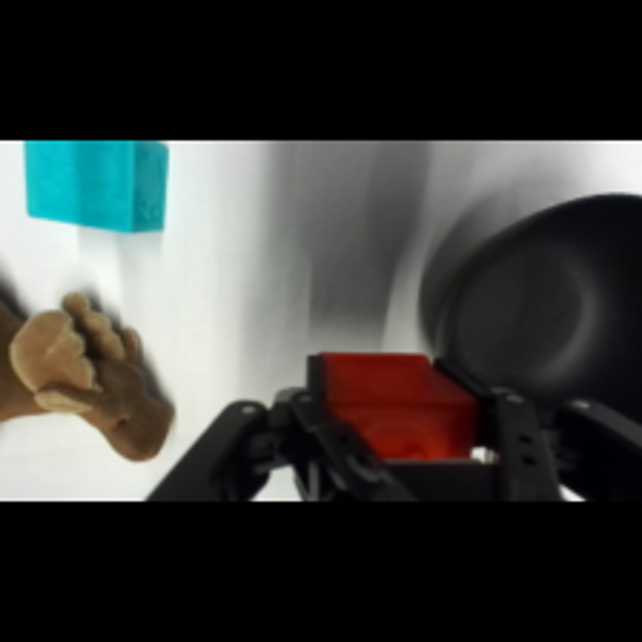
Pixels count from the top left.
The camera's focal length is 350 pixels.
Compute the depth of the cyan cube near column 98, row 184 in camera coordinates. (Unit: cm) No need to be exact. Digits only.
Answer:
20
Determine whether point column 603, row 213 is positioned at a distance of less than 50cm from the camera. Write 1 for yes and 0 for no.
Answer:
1
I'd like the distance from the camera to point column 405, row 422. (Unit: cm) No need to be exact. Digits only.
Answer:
12
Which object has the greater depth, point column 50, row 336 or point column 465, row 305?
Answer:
point column 465, row 305
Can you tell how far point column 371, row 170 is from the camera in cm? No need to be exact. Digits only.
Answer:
24
